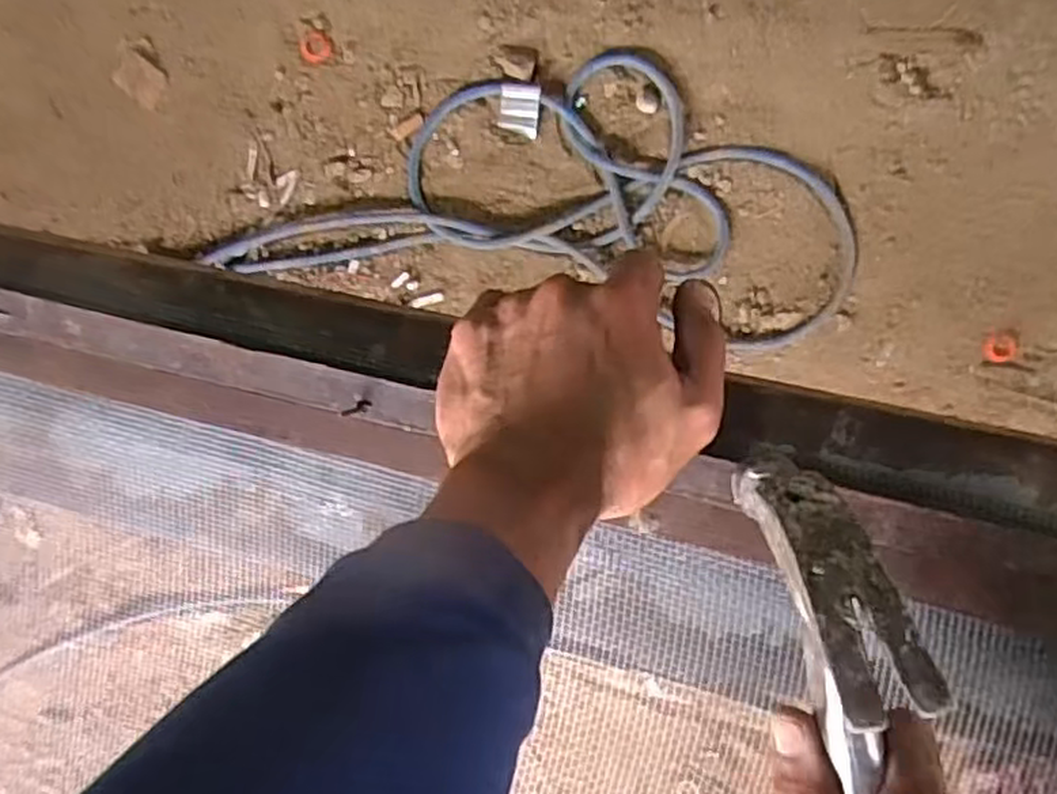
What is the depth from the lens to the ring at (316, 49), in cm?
77.1
